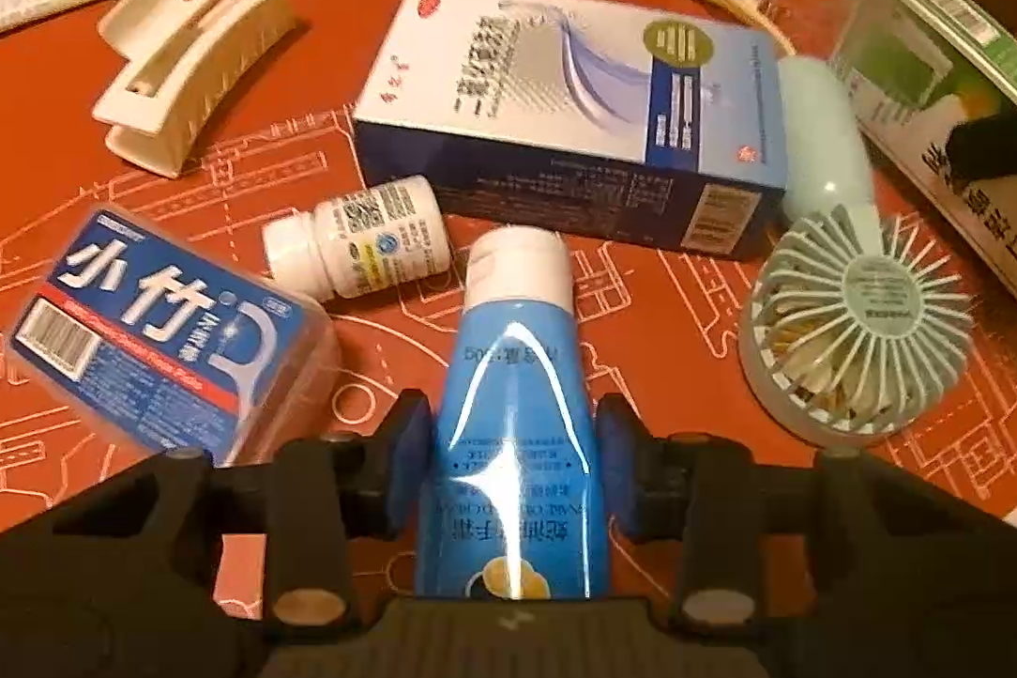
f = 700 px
If the barcode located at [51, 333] were picked up and set down at the white cap located at [514, 261], it would have traveled across the image to the right.
In this photo, the way the barcode must go, left or right, to reach the small bottle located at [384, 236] is right.
